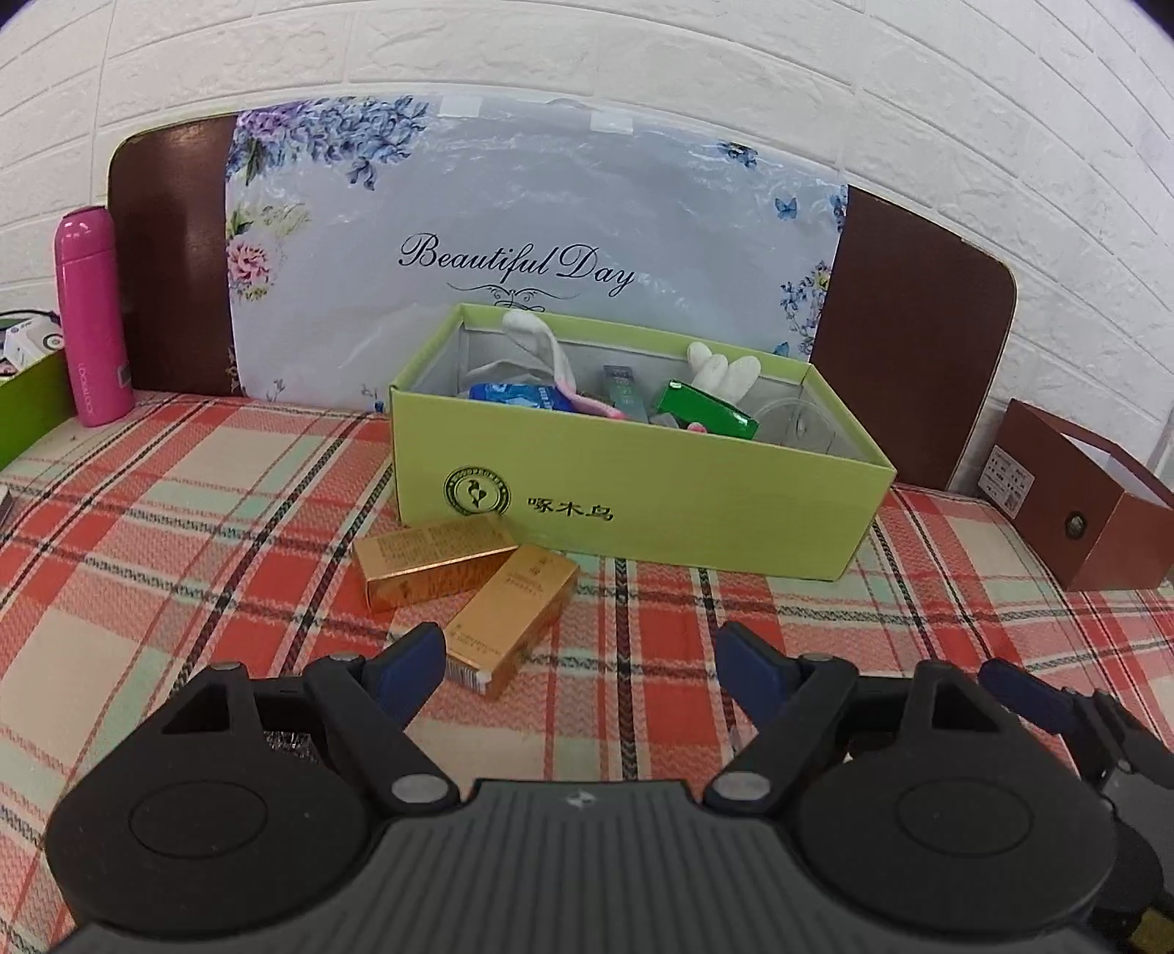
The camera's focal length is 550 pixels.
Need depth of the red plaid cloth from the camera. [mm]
266 mm.
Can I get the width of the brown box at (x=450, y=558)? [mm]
36 mm.
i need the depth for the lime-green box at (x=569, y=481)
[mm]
286 mm.
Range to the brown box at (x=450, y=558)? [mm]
262 mm.
